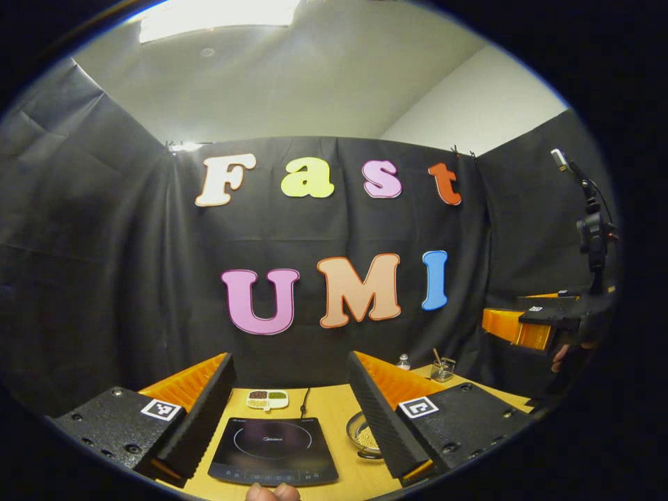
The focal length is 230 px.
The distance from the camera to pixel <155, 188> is 0.707 m.
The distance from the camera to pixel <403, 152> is 1.013 m.
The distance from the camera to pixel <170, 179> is 0.796 m.
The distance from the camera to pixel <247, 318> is 0.746 m.
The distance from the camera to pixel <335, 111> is 1.744 m.
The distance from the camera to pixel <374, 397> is 0.086 m.
